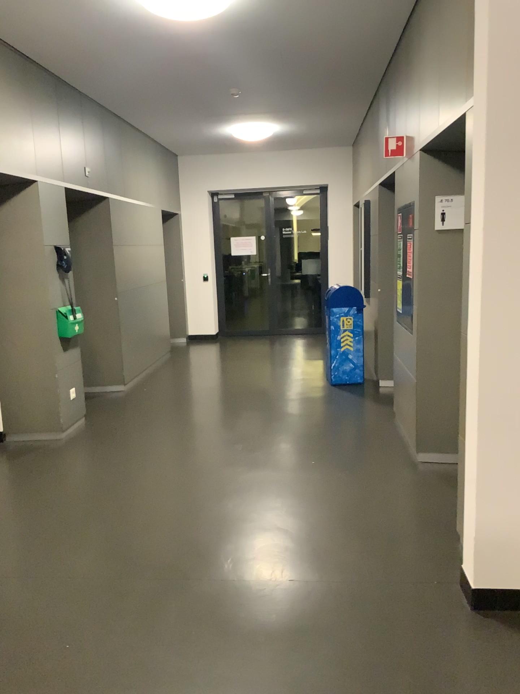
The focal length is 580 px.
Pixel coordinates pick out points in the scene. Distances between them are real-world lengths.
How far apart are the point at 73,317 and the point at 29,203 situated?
97cm

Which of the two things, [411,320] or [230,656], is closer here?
[230,656]

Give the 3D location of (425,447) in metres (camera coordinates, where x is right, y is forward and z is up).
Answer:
(1.15, 3.97, -0.74)

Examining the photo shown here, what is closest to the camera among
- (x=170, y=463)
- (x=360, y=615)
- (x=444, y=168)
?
(x=360, y=615)

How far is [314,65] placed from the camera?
472 cm

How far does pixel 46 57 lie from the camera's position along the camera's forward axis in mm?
4258

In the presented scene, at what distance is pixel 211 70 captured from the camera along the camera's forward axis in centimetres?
477

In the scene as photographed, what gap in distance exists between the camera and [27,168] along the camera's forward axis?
4262 mm

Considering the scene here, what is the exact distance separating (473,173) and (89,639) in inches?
91.9

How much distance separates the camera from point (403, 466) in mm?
3916

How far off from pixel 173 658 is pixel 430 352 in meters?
2.53

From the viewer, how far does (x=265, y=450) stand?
4328 millimetres

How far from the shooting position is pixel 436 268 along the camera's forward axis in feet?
12.5

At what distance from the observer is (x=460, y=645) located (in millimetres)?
2182

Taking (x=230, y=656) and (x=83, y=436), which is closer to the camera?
(x=230, y=656)

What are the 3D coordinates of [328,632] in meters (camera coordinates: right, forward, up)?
(0.27, 2.28, -1.15)

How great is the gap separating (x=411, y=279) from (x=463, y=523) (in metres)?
1.89

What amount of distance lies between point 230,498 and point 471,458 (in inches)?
65.3

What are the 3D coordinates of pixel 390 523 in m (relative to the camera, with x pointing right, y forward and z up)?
(0.71, 3.14, -1.00)

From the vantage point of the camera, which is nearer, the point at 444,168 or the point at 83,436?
the point at 444,168

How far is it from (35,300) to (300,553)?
9.81 feet

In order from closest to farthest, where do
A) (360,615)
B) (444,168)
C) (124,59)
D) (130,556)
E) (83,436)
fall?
(360,615), (130,556), (444,168), (124,59), (83,436)

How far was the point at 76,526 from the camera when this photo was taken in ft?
10.6
